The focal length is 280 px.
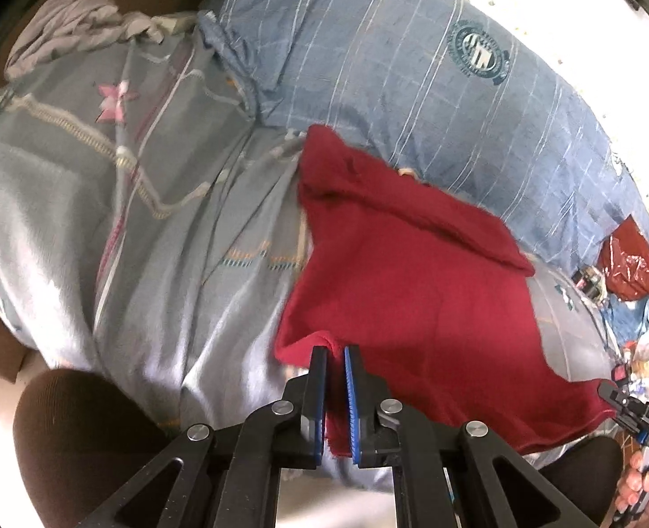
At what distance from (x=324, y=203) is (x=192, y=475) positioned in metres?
0.273

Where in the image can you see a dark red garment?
[411,290]

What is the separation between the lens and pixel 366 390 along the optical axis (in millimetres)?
83

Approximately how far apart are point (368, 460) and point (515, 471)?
40 millimetres

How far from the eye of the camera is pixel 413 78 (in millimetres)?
405

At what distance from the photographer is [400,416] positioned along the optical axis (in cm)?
6.7

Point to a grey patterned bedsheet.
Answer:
(107,227)

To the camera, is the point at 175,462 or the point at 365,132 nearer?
the point at 175,462

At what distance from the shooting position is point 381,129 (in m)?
0.478

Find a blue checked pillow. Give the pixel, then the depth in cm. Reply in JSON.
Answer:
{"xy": [420, 88], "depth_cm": 41.3}

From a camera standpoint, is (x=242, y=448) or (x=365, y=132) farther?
(x=365, y=132)

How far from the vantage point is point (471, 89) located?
0.393 m

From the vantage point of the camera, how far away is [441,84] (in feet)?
1.313

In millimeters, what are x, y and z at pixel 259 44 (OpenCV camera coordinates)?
(-127, -422, 397)

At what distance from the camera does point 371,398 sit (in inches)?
3.13

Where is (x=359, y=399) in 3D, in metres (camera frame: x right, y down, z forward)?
(0.011, 0.042, 0.078)

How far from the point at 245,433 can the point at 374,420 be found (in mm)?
37

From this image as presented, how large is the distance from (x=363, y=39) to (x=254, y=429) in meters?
0.551

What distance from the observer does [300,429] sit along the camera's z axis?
0.069 metres
